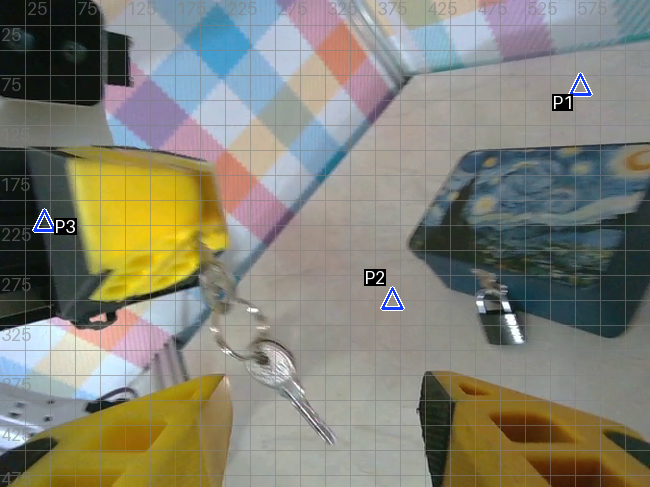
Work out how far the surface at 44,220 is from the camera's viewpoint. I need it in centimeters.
13.3 centimetres

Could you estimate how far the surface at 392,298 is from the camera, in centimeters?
46.4 centimetres

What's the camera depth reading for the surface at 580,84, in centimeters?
47.6 centimetres

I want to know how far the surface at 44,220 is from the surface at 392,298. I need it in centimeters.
38.2 centimetres

